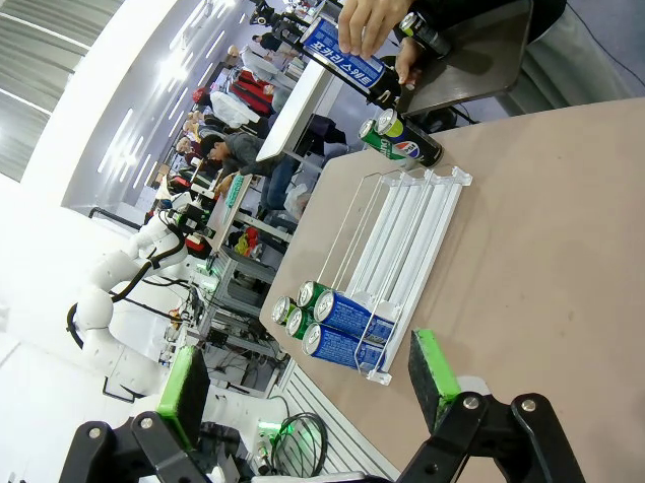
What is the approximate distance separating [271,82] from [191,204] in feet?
12.432

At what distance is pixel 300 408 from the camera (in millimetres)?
1003

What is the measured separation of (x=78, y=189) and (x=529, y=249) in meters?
4.218

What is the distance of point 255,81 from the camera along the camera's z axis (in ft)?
14.025

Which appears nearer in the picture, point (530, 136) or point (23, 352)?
point (530, 136)

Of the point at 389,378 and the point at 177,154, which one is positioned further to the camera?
the point at 177,154

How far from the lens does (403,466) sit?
1.494ft

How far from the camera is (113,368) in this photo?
0.821 meters

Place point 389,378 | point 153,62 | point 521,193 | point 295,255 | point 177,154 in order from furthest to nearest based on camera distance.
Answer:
point 177,154, point 153,62, point 295,255, point 389,378, point 521,193

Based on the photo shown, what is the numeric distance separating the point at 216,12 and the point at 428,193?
4.516 meters

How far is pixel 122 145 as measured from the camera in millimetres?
3855

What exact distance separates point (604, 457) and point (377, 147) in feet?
2.185

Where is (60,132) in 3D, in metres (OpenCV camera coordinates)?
(-2.666, -1.127, 2.993)

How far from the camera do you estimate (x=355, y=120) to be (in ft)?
11.817

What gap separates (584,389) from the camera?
0.295 metres

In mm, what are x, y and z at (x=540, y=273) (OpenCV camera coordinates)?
(273, 39, 407)

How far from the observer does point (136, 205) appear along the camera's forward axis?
187.82 inches

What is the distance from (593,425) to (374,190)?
69.3 cm

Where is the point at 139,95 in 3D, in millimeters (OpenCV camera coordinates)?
(-2066, -1658, 3625)

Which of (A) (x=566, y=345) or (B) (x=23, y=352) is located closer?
(A) (x=566, y=345)

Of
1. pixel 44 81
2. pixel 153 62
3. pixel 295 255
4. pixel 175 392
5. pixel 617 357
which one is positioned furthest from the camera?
pixel 153 62

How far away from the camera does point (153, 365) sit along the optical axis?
91.1cm

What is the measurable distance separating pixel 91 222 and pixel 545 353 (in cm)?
396.4
